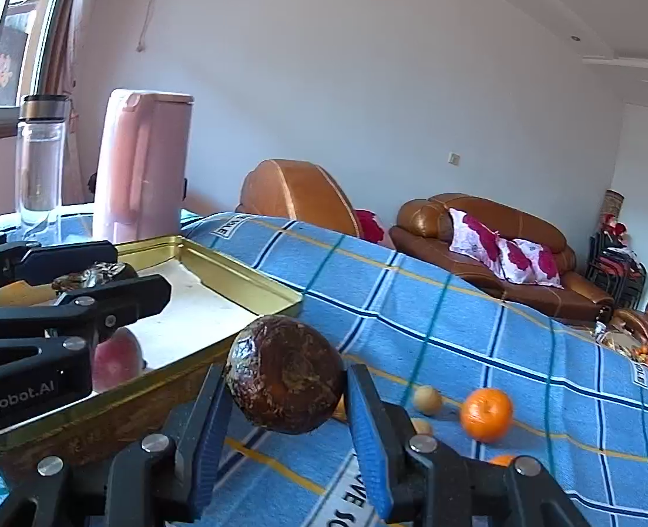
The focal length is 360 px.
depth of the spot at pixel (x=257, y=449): 8 inches
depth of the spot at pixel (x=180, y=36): 78 inches
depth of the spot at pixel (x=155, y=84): 82 inches
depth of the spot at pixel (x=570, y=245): 133 inches
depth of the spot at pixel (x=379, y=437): 3 inches
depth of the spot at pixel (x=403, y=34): 92 inches
